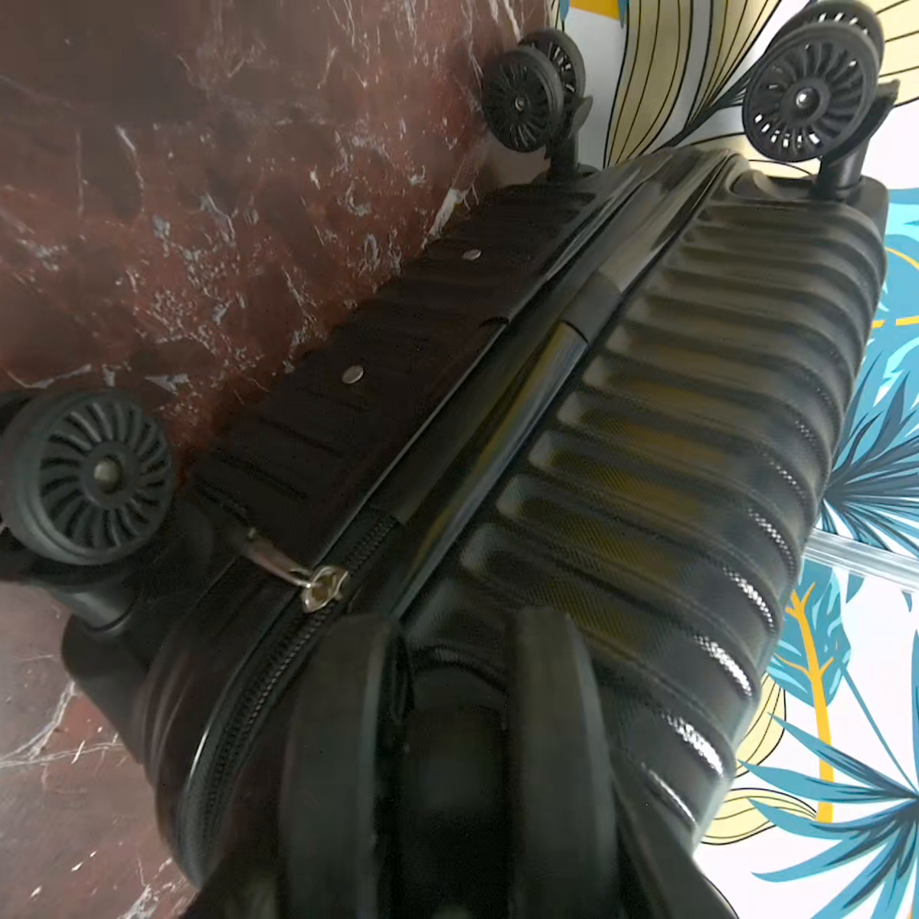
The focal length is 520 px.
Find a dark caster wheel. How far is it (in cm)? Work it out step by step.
Position in the image: (815, 78)
Opposite edges: (754, 70), (865, 114)
Size in pixels = √((865 − 754)² + (114 − 70)²) = 119 px
Physical size ≈ 5.2 cm
Distance = focal length × physical size ÷ size in pixels = 520 × 5.2 ÷ 119 = 22.7 cm
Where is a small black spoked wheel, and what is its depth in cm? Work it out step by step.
Position in the image: (524, 103)
Opposite edges: (484, 112), (562, 86)
Size in pixels = √((562 − 484)² + (112 − 86)²) = 82 px
Physical size ≈ 5.0 cm
Distance = focal length × physical size ÷ size in pixels = 520 × 5.0 ÷ 82 = 31.7 cm
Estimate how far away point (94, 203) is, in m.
0.18
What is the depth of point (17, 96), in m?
0.15
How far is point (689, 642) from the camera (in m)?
0.13
